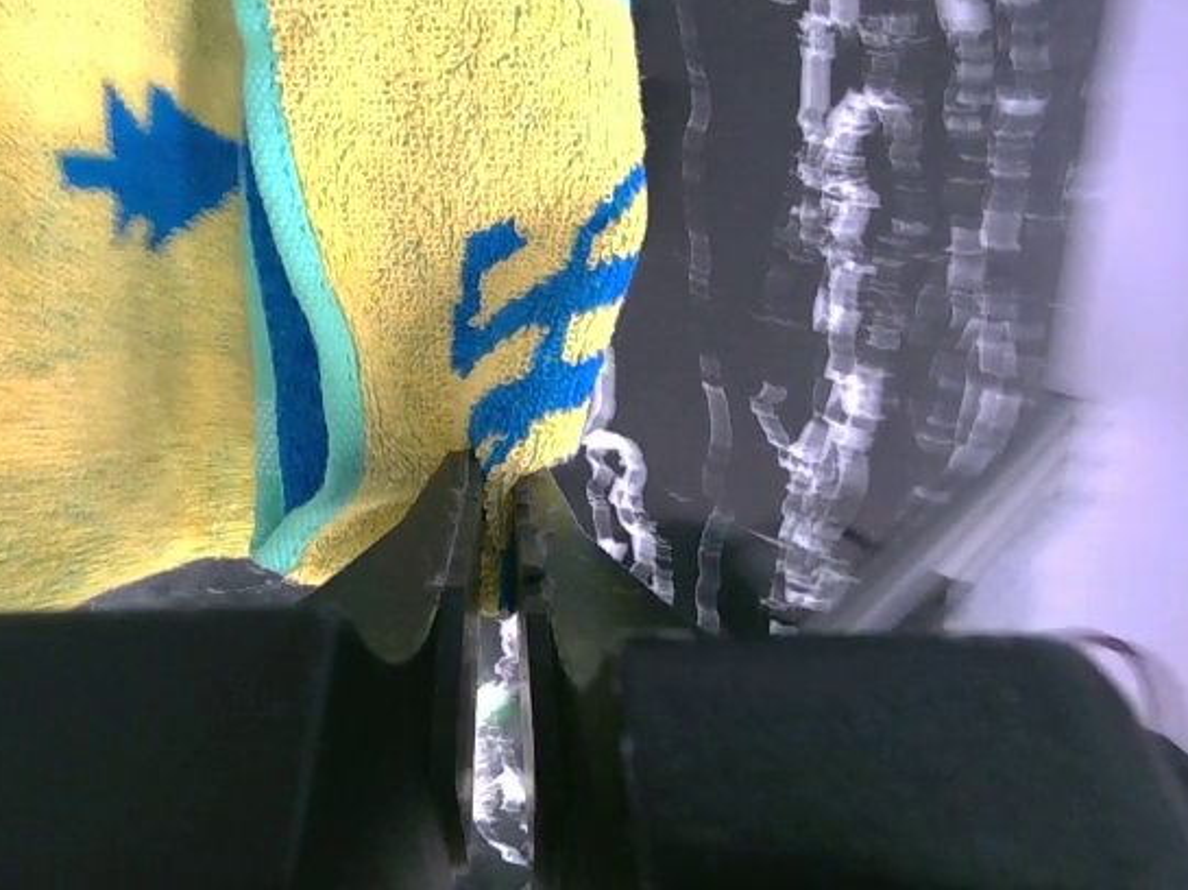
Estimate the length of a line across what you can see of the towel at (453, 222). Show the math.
True span ≈ 6.4 cm
Opposite edges: (249, 231), (644, 215)
Span in the image = √((644 - 249)² + (231 - 215)²) = 395 px
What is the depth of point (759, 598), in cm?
34.1
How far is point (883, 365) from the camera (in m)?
0.361
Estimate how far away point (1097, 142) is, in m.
0.468
